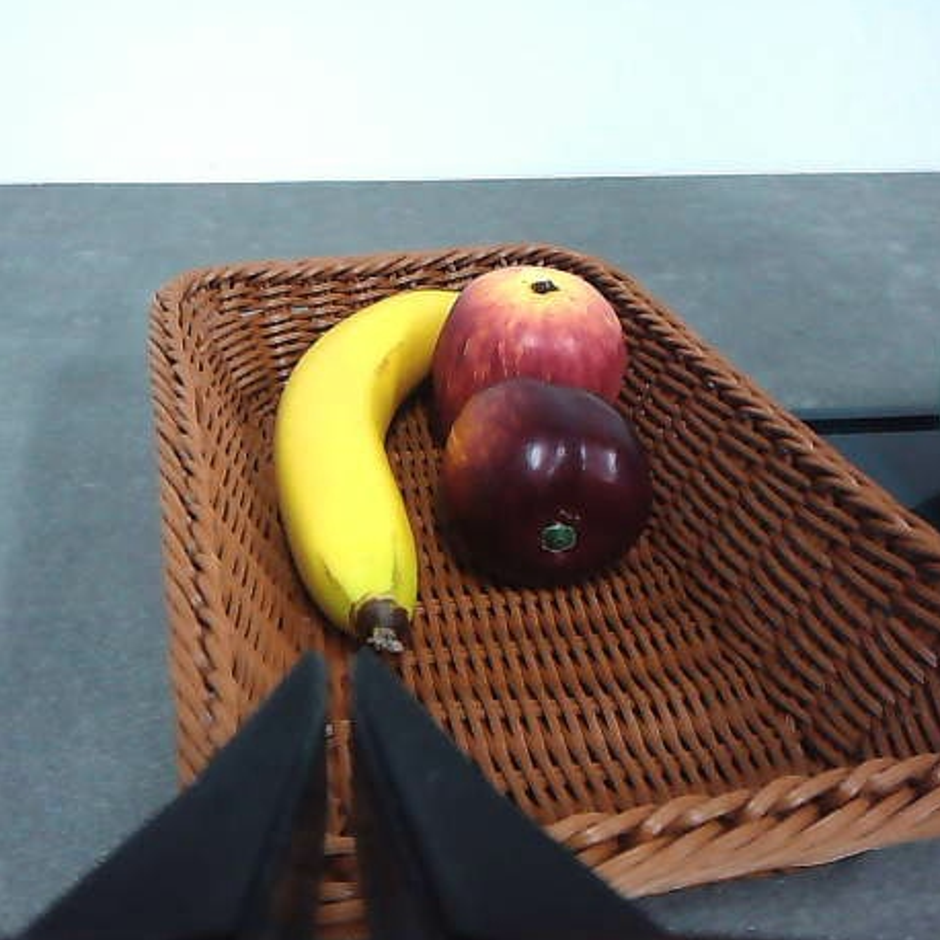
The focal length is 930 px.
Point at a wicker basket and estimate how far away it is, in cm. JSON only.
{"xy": [817, 579], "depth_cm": 25.8}
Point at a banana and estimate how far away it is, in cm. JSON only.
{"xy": [343, 456], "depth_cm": 29.2}
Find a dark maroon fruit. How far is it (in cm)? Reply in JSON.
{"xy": [549, 481], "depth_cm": 27.0}
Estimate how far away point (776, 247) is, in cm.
58.7
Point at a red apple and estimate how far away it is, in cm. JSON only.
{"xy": [530, 331], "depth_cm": 31.8}
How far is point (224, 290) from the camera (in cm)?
37.9
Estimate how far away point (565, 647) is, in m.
0.277
